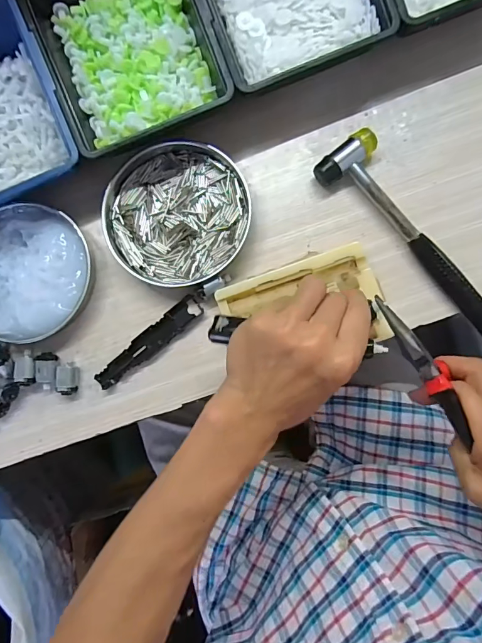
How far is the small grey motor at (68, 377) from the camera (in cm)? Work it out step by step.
Edge pixels: (67, 363), (67, 395)
Physical size ≈ 3.1 cm
Size in pixels = 395 - 363 = 32 px
Focal length ≈ 400 px
Depth = focal length * physical size / size in pixels = 400 * 3.1 / 32 = 38.8 cm
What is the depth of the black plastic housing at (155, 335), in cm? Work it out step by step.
Edge pixels: (99, 385), (203, 299)
Physical size ≈ 12.8 cm
Size in pixels = sqrt((203 - 99)^2 + (385 - 299)^2) = 135 px
Depth = focal length * physical size / size in pixels = 400 * 12.8 / 135 = 37.9 cm
